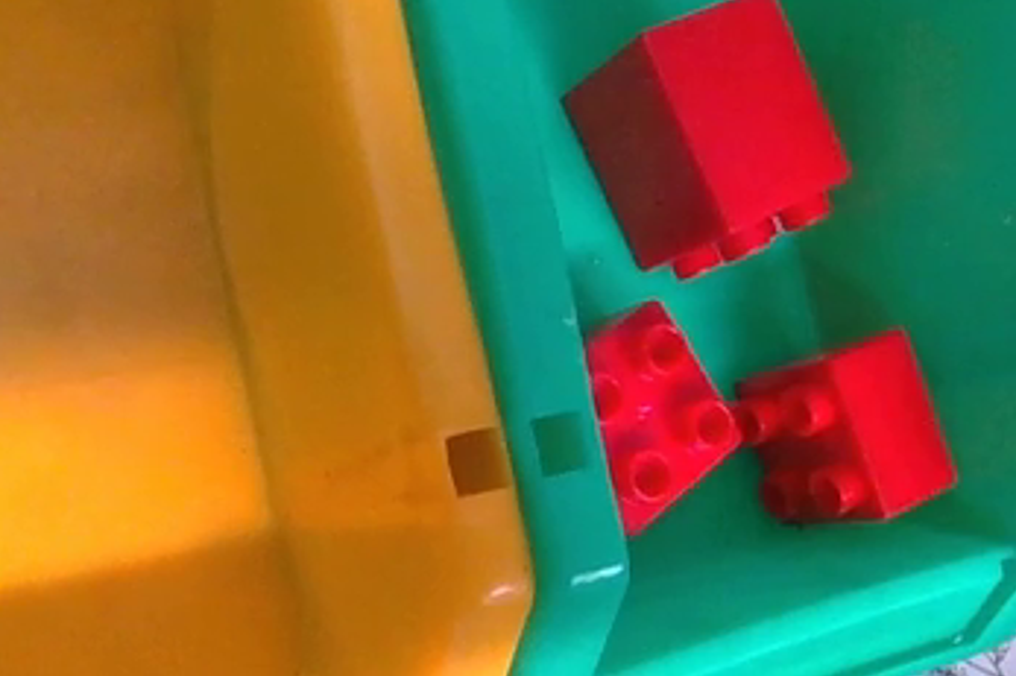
To be placed on the red lego at (704, 127), does the orange-yellow bin at (39, 472) have to go down or up in the frame? Return JSON. -> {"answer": "up"}
Is the red lego at (704, 127) too wide for a parallel gripper with a 8cm stroke? Return JSON. -> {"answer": false}
in the frame, does the red lego at (704, 127) sit left or right of the orange-yellow bin at (39, 472)? Return JSON. -> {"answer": "right"}
